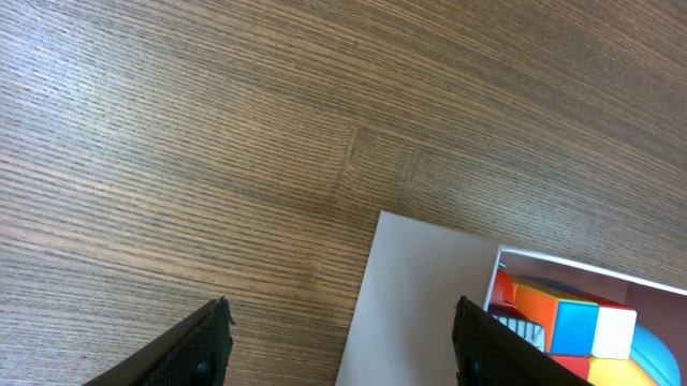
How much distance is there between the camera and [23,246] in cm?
14.7

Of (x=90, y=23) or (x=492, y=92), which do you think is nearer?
(x=90, y=23)

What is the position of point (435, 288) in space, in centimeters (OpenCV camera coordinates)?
(3.4, 3.6, 13.2)

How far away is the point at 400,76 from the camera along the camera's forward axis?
0.188 meters

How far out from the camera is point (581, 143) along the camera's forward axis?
0.727 ft

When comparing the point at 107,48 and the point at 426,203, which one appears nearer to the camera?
the point at 107,48

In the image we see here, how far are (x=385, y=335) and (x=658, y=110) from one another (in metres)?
0.246

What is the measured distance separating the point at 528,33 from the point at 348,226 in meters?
0.159

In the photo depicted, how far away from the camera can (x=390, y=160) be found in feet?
0.618

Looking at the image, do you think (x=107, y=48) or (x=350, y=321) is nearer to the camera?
(x=107, y=48)

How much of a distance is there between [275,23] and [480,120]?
0.124 m

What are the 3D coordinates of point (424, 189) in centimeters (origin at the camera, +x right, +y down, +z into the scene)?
(4.4, -0.2, 19.4)

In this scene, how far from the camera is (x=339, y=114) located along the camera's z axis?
0.180 meters

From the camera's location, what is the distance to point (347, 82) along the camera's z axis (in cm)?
18.0

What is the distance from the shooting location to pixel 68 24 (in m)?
0.148

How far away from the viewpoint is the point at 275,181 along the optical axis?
0.173 meters

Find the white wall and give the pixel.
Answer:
[418,295]

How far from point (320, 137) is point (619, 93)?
0.670 feet
